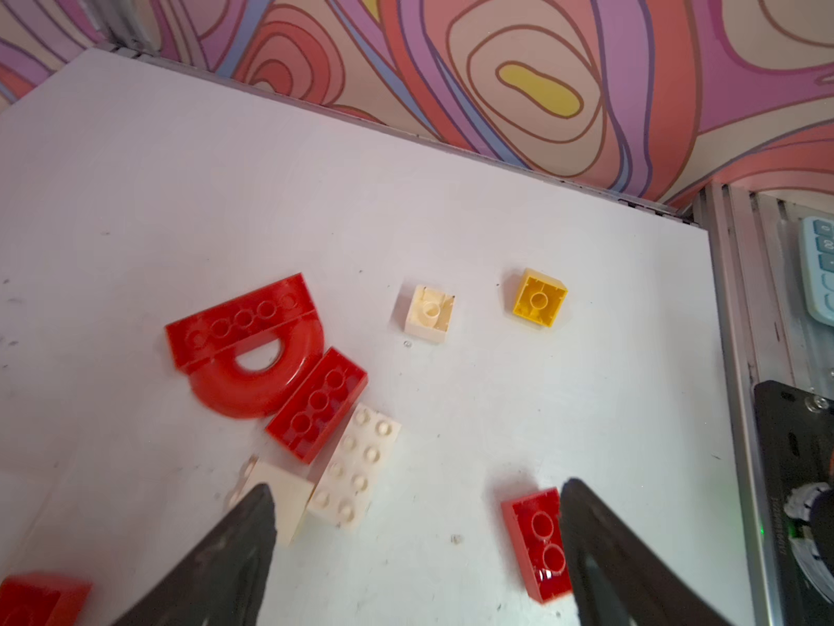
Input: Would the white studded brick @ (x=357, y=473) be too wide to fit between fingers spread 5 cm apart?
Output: No.
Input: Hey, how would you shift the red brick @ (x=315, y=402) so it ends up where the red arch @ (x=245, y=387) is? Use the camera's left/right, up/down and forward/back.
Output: Left 5 cm, up 1 cm, forward 0 cm.
